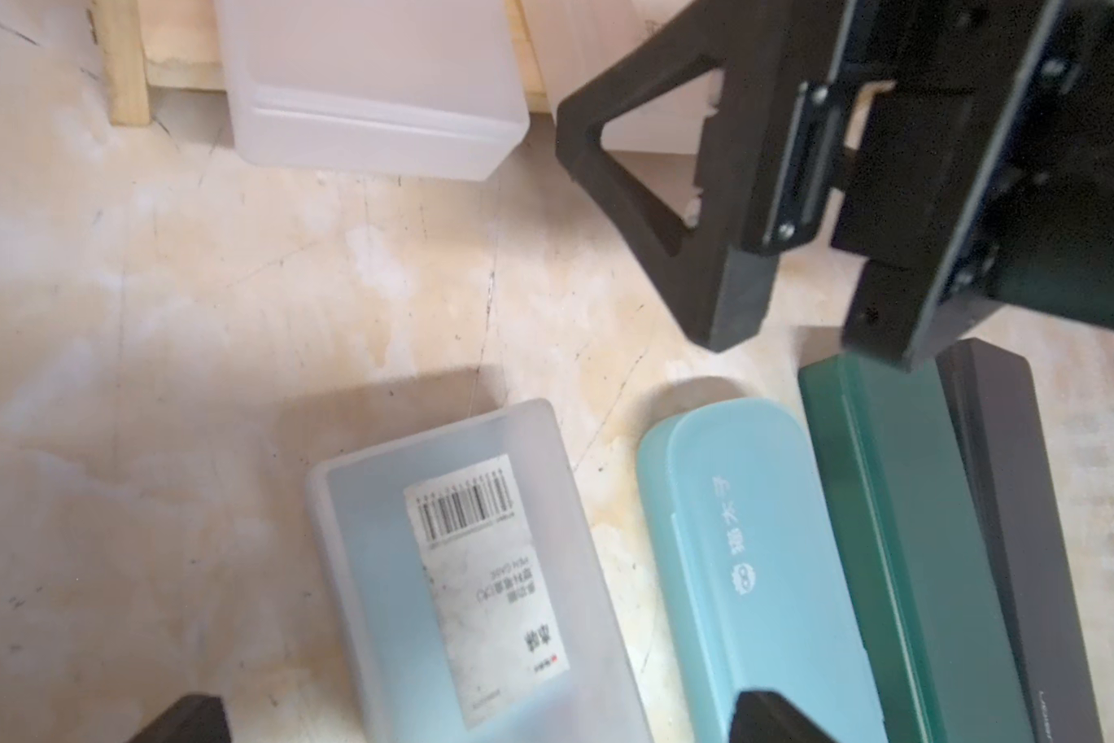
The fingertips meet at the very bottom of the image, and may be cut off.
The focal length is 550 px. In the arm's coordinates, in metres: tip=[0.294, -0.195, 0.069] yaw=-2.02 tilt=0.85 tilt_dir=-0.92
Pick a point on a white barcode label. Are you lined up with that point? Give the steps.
White barcode label: pixel (465, 506)
Going straight down, the gripper lands at: (404, 683)
Gap right in the picture: about 0.014 m
Gap up in the picture: about 0.039 m
Picture right, in the arm's axes = (cos(yaw), sin(yaw)) = (cos(-2.02), sin(-2.02)) = (-0.434, -0.901)
Picture up, in the arm's axes = (-sin(yaw), cos(yaw)) = (0.901, -0.434)
Move = gap right * picture right + gap up * picture up = 0.014 * (-0.434, -0.901) + 0.039 * (0.901, -0.434) = (0.029, -0.030) m
Target = tip + move = (0.294, -0.195) + (0.029, -0.030) = (0.323, -0.225) m
Length of the move = sqrt(0.029^2 + (-0.030)^2) = 0.042 m
Lined up (within 0.02 m)? 0.042 >= 0.02, so no
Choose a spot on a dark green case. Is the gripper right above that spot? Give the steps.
Dark green case: pixel (893, 479)
Going straight down, the gripper lands at: (404, 683)
Gap right in the picture: about 0.213 m
Gap up in the picture: about 0.057 m
Picture right, in the arm's axes = (cos(yaw), sin(yaw)) = (cos(-2.02), sin(-2.02)) = (-0.434, -0.901)
Picture up, in the arm's axes = (-sin(yaw), cos(yaw)) = (0.901, -0.434)
Move = gap right * picture right + gap up * picture up = 0.213 * (-0.434, -0.901) + 0.057 * (0.901, -0.434) = (-0.041, -0.217) m
Target = tip + move = (0.294, -0.195) + (-0.041, -0.217) = (0.253, -0.412) m
Length of the move = sqrt((-0.041)^2 + (-0.217)^2) = 0.221 m
Lined up (within 0.02 m)? 0.221 >= 0.02, so no
